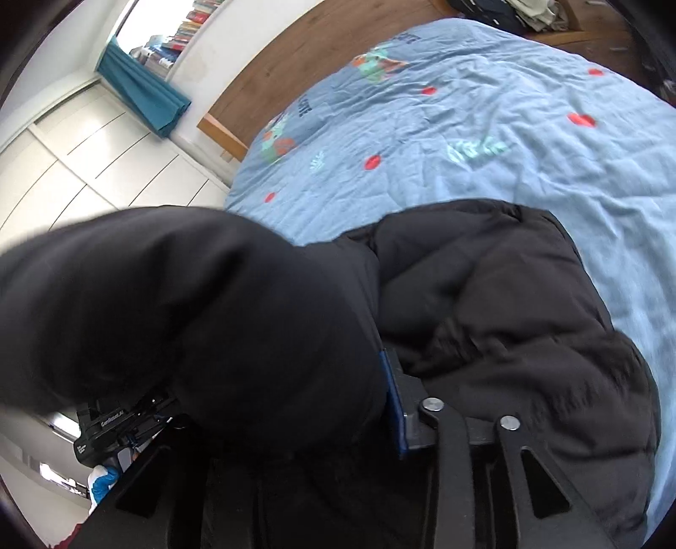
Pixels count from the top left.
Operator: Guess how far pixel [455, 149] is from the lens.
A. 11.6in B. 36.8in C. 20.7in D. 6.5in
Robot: A. 11.6in
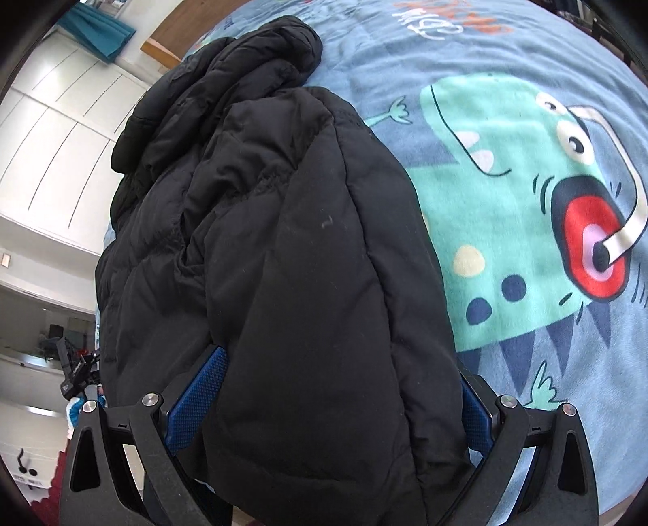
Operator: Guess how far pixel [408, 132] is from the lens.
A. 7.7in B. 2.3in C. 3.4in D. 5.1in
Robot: D. 5.1in
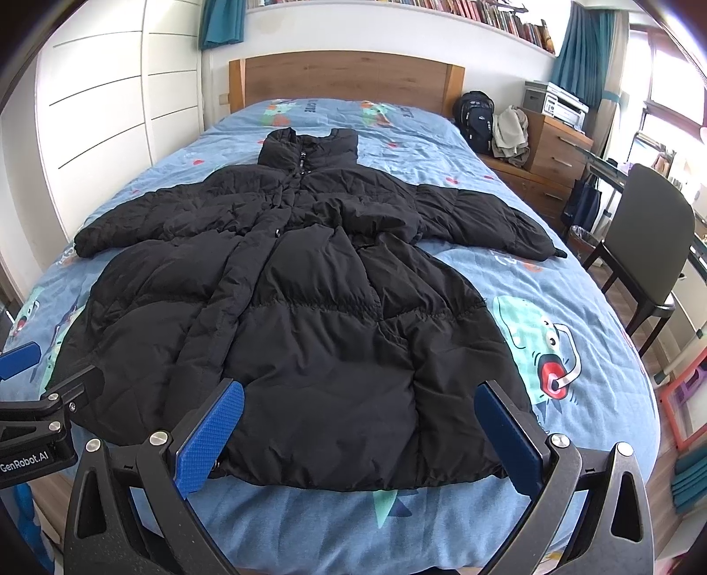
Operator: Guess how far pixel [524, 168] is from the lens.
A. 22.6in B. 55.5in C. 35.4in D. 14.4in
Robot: B. 55.5in
